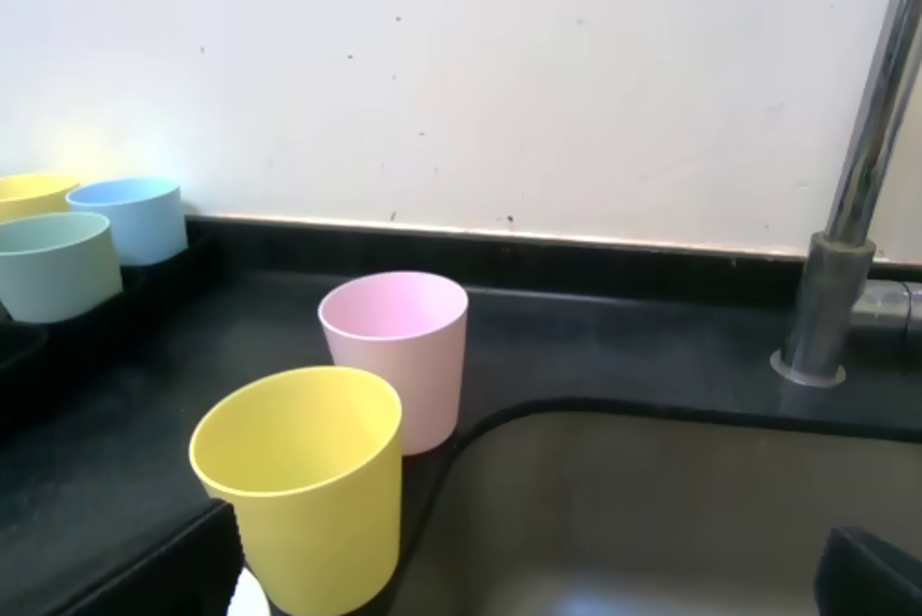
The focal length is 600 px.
the pale green cup at (x=46, y=256) camera distance	0.367 metres
the pale green cup at (x=46, y=256) left/right of gripper	Left
axial distance tip to the tap	0.268 metres
the yellow cup at (x=294, y=445) L-R distance from jaws	0.105 metres left
